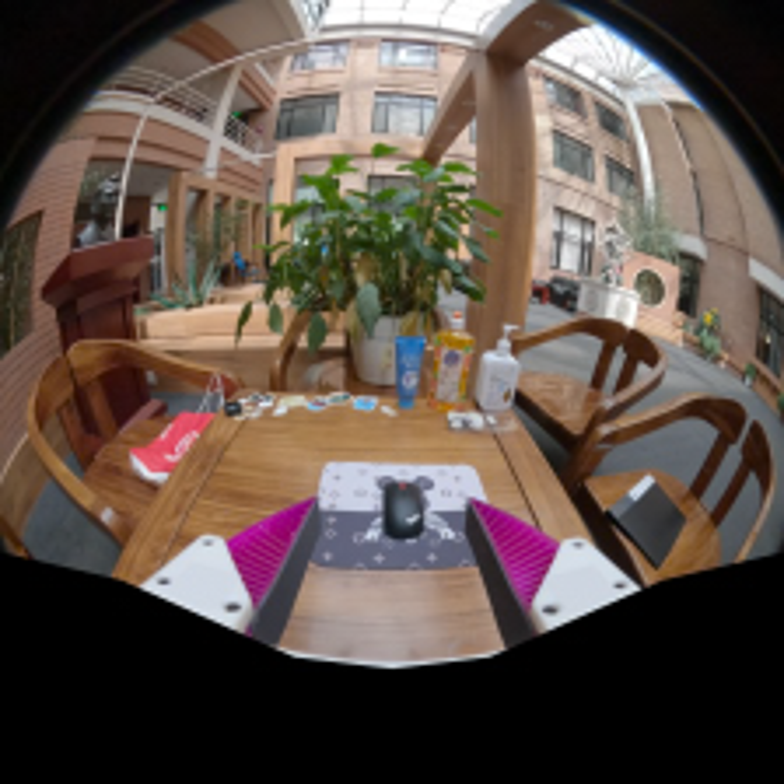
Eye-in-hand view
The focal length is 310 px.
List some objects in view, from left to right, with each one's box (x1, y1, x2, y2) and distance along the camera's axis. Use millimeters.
red paper bag: [130, 413, 214, 486], 678 mm
gray mouse pad: [312, 462, 486, 570], 442 mm
small colorful sticker: [354, 396, 378, 413], 691 mm
black computer mouse: [382, 480, 424, 539], 392 mm
blue tube: [396, 336, 427, 410], 635 mm
orange liquid bottle: [427, 329, 476, 413], 621 mm
white pump bottle: [476, 326, 522, 413], 648 mm
wooden chair: [511, 318, 665, 455], 1072 mm
white statue: [602, 224, 630, 287], 3998 mm

